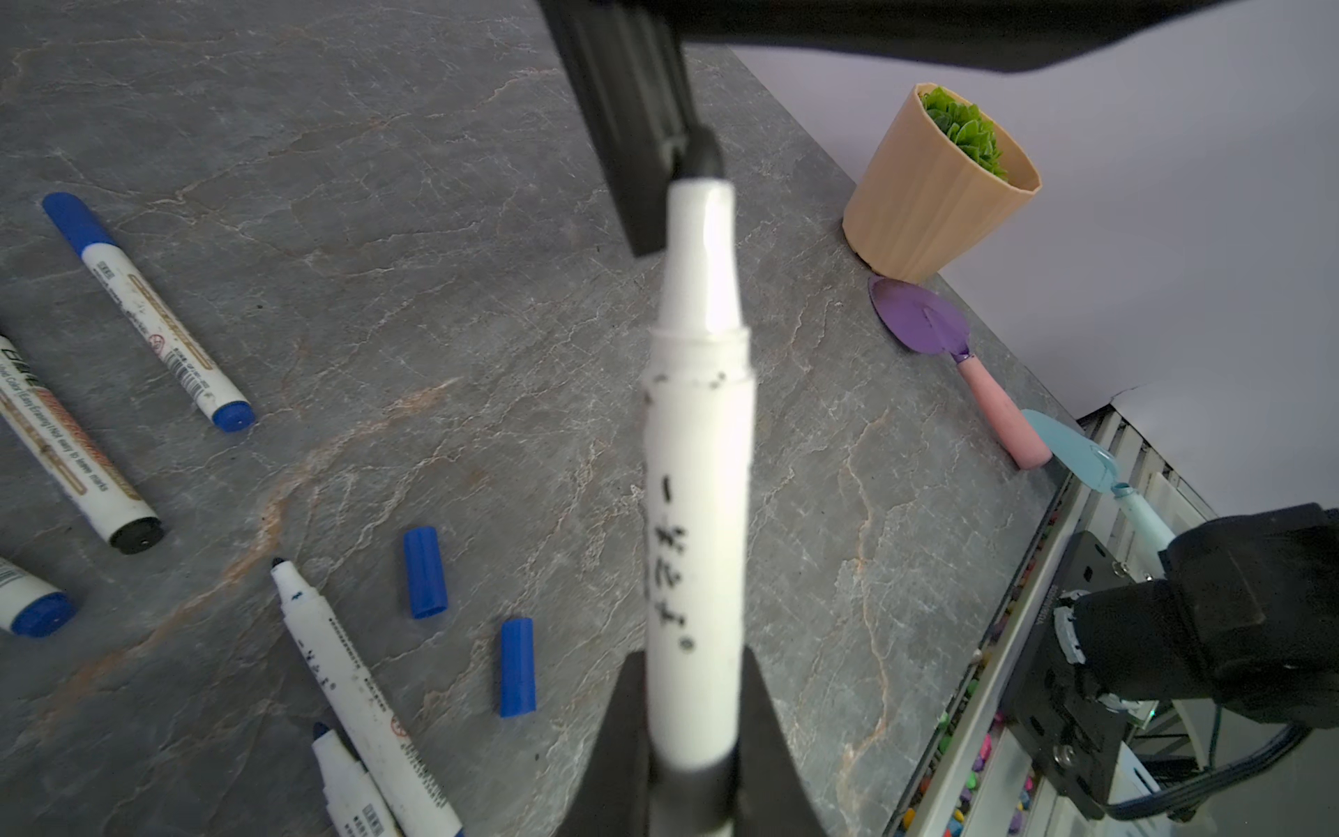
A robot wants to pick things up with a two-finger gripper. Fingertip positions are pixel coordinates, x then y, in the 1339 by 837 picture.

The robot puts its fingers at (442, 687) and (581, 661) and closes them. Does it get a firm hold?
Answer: Yes

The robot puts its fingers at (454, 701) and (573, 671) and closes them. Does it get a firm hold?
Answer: Yes

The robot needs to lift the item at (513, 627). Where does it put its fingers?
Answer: [[470, 677], [557, 659]]

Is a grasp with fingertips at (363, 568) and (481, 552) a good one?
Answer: Yes

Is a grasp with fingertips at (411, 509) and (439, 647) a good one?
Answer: Yes

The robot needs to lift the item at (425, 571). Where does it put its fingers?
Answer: [[377, 588], [469, 562]]

